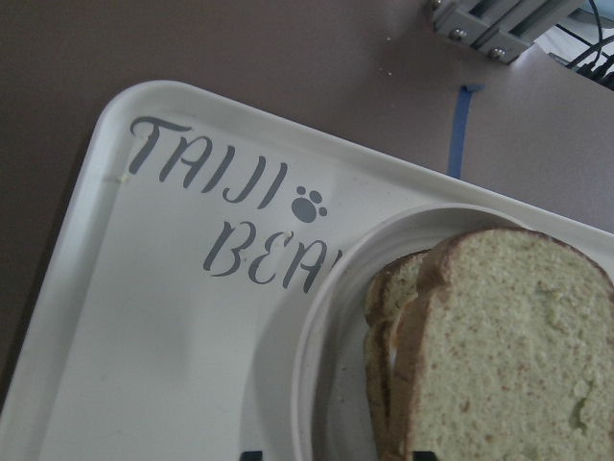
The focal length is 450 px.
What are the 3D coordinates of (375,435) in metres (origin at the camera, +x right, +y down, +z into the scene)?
(0.031, 0.093, 0.206)

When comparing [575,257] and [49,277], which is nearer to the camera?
[49,277]

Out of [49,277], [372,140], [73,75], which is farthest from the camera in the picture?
[372,140]

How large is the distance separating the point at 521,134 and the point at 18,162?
30.1 centimetres

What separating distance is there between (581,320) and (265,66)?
206mm

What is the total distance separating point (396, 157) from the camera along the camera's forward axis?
10.59 inches

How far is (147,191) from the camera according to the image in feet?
0.695

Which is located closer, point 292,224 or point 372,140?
point 292,224

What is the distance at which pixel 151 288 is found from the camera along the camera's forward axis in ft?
0.667

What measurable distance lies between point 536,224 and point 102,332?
0.863ft

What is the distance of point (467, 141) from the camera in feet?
0.957

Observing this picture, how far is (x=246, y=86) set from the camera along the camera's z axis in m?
0.244

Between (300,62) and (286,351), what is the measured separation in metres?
0.162

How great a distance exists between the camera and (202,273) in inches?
8.37

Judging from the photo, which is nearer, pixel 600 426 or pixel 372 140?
pixel 600 426

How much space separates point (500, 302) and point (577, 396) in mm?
55

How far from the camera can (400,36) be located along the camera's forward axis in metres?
0.291

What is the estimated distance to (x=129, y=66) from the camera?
8.81 inches

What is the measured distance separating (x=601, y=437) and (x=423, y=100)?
0.673 ft

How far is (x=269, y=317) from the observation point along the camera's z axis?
0.219 meters

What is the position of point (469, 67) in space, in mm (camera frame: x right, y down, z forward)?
(111, -114, 307)

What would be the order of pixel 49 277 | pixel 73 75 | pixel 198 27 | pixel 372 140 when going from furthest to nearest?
pixel 372 140 → pixel 198 27 → pixel 73 75 → pixel 49 277

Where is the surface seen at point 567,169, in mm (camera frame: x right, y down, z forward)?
(186, -46, 319)
